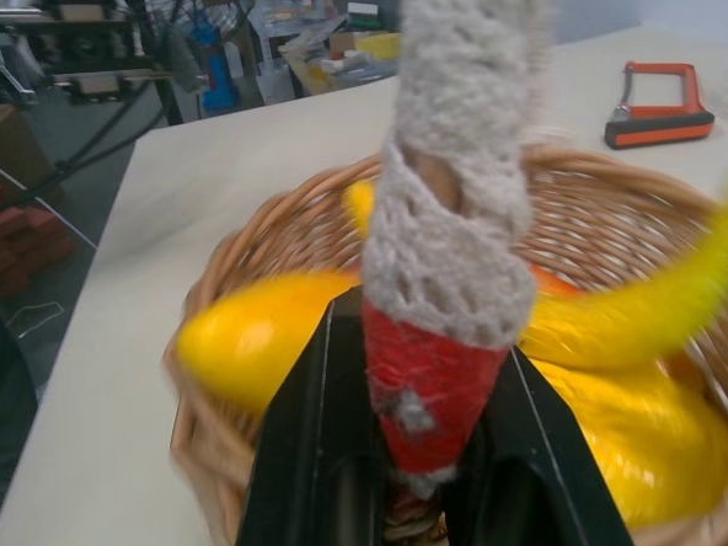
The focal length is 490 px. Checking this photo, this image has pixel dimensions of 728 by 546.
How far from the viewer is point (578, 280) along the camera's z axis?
0.24m

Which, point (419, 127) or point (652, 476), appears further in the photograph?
point (652, 476)

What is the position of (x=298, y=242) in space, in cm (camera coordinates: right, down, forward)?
(-2.9, -1.4, 21.7)

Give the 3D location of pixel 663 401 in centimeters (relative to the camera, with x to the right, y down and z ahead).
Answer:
(10.1, 4.3, 16.3)

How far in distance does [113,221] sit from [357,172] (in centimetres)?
30.4

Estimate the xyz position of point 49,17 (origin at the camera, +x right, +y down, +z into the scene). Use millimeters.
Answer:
(-147, -120, 225)

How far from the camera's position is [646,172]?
20.4cm

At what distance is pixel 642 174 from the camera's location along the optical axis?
20.5cm

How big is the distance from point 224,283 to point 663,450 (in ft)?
0.51

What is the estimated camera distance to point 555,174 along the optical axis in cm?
22.5

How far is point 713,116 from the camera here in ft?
1.35

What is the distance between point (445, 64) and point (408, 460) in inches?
1.83

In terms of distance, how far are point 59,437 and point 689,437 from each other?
0.929 ft

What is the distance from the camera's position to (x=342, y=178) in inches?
8.97

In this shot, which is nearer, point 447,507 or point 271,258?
point 447,507

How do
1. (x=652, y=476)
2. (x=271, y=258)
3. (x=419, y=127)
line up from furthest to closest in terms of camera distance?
(x=271, y=258) > (x=652, y=476) > (x=419, y=127)

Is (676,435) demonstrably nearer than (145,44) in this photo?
Yes

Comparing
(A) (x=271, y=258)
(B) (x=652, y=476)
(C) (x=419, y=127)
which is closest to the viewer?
(C) (x=419, y=127)

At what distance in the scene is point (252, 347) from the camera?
0.13 m

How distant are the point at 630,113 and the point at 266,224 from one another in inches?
16.21

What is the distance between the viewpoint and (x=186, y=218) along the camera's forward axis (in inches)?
16.45

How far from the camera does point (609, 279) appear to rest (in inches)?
9.05
